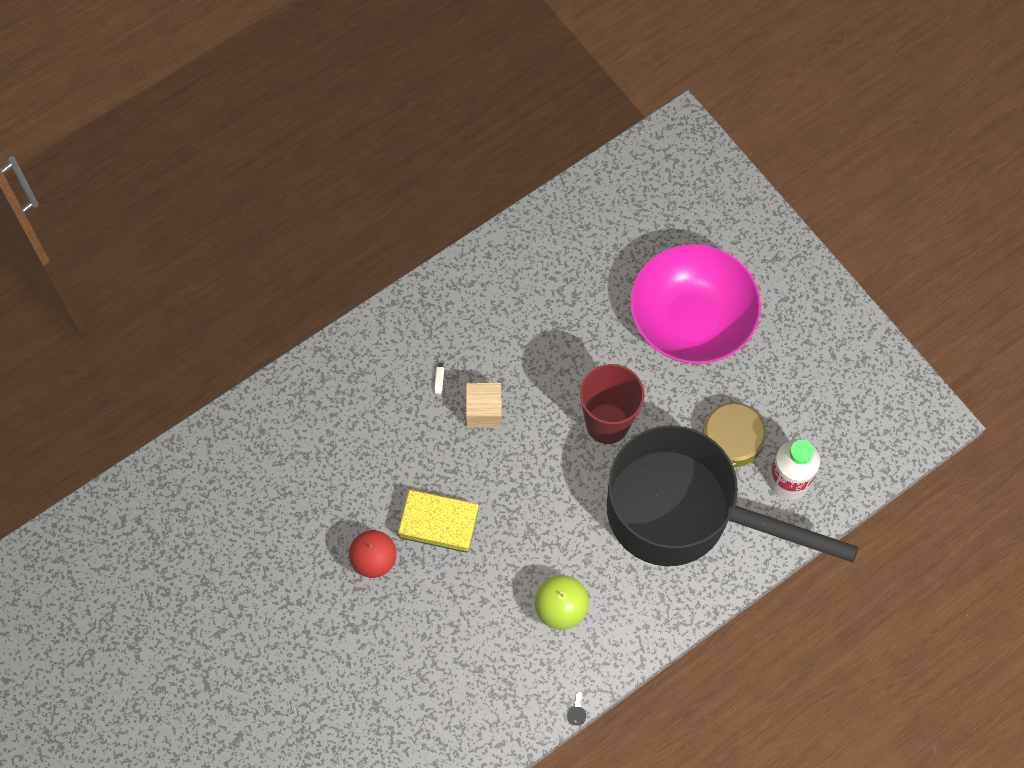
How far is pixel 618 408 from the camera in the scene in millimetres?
2562

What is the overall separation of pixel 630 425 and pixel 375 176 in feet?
4.154

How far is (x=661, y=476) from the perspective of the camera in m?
2.526

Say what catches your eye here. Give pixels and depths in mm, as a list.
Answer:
- sponge [438,521]: 2477 mm
- block [483,405]: 2516 mm

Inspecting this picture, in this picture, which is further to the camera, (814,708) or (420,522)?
(814,708)

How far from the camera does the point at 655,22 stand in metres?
3.725

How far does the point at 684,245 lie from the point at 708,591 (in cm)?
49.1

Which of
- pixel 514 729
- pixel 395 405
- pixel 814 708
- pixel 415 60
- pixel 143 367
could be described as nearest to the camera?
pixel 514 729

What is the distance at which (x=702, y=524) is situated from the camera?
8.207 feet

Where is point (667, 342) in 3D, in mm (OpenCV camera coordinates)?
(218, -58, 2593)

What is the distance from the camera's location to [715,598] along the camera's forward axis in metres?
2.468

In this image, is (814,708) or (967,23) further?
(967,23)

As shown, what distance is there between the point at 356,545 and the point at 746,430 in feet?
1.812

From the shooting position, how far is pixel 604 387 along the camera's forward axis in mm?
2518

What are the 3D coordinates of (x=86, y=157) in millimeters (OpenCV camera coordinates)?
(-831, -442, 3605)

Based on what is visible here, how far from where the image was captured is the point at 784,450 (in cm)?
244.5

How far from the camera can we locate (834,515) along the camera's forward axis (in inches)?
98.89

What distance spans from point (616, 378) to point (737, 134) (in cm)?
127.3
